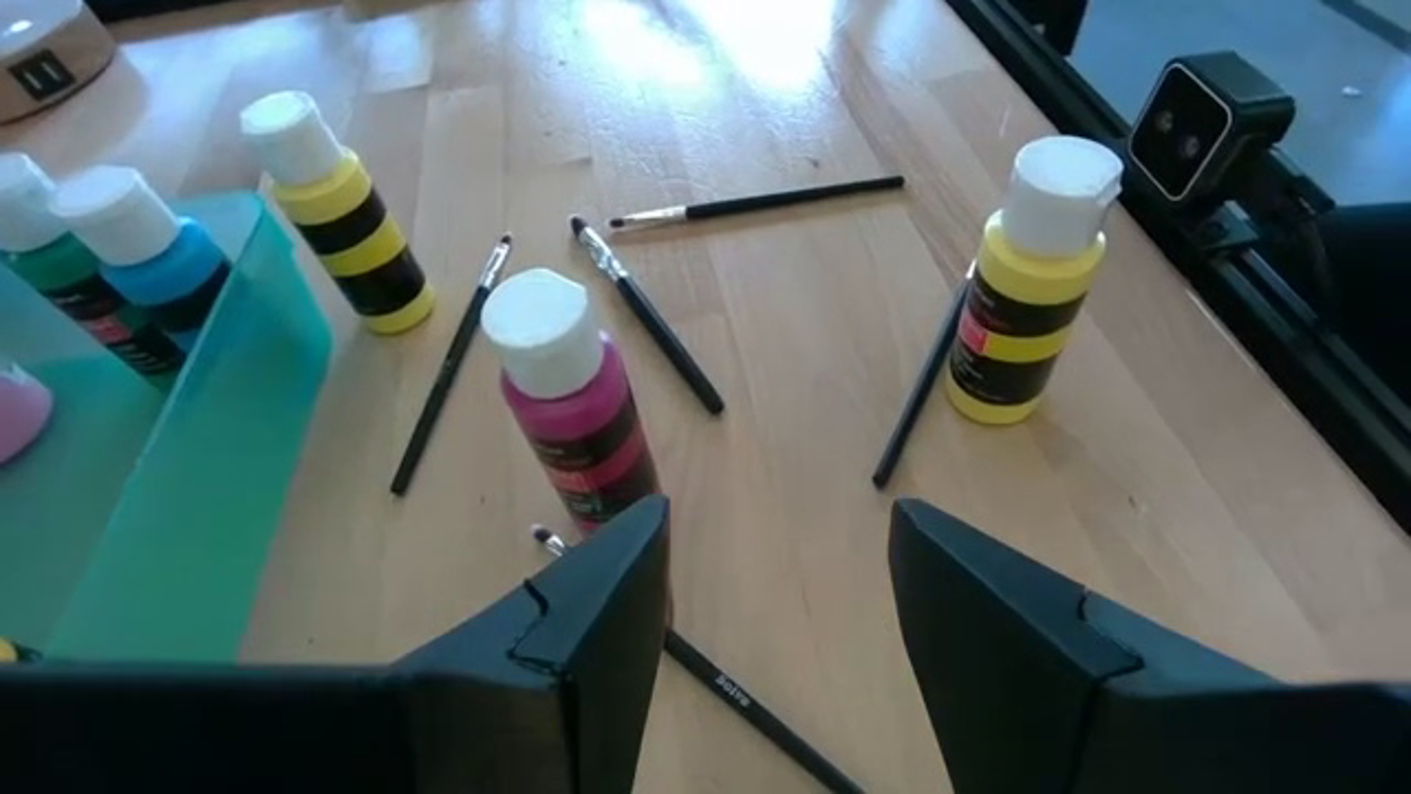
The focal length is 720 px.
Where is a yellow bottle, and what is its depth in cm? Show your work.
Pixel: (1046, 243)
Opposite edges: (977, 257), (1080, 301)
Apparent span = sqrt((1080 - 977)^2 + (301 - 257)^2) = 112 px
True span ≈ 3.2 cm
Distance = focal length * true span / apparent span = 720 * 3.2 / 112 = 20.6 cm
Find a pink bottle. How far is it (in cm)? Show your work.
Pixel: (565, 387)
Opposite edges: (519, 420), (622, 369)
Apparent span = sqrt((622 - 519)^2 + (420 - 369)^2) = 115 px
True span ≈ 3.1 cm
Distance = focal length * true span / apparent span = 720 * 3.1 / 115 = 19.4 cm
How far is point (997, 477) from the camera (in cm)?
24.7
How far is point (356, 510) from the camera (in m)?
0.26
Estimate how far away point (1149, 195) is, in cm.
31.7
